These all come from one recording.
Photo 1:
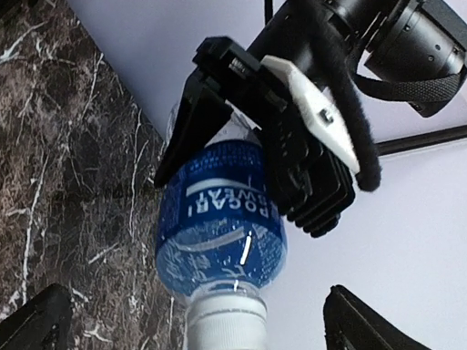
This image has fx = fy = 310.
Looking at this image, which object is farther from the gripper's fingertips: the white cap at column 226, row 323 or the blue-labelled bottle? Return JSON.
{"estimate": "blue-labelled bottle"}
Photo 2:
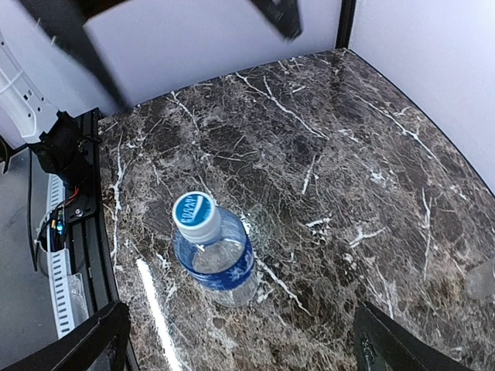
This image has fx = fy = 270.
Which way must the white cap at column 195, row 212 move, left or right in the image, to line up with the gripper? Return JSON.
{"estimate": "right"}
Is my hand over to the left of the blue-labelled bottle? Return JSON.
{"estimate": false}
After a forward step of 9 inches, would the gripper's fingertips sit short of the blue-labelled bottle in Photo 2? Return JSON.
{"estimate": false}
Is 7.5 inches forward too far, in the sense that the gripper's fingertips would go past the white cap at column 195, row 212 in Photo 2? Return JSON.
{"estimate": true}
